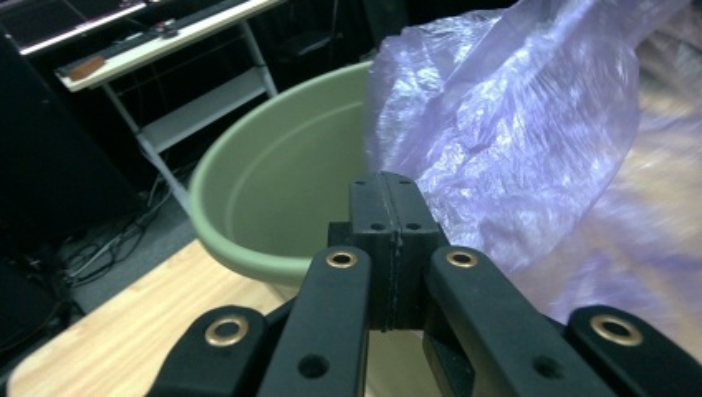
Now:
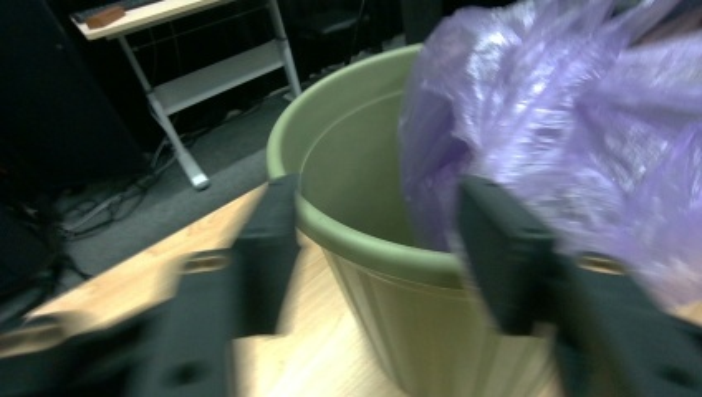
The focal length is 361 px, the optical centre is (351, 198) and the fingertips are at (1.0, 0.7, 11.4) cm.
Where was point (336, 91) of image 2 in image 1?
[275, 117]
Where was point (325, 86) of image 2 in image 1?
[261, 115]
